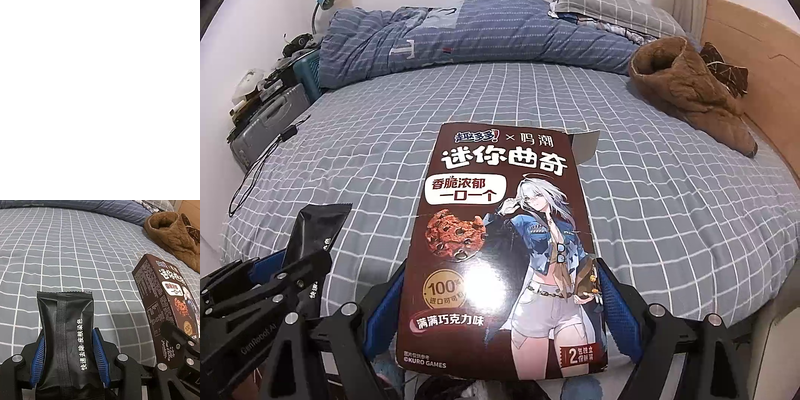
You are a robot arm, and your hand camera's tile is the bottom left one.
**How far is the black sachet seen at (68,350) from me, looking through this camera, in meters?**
0.106 m

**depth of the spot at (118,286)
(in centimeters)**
36.4 cm

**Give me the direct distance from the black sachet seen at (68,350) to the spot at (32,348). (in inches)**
1.4 in

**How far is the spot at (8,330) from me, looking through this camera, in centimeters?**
19.5 cm

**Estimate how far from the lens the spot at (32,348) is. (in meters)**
0.079 m

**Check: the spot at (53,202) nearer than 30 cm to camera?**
no

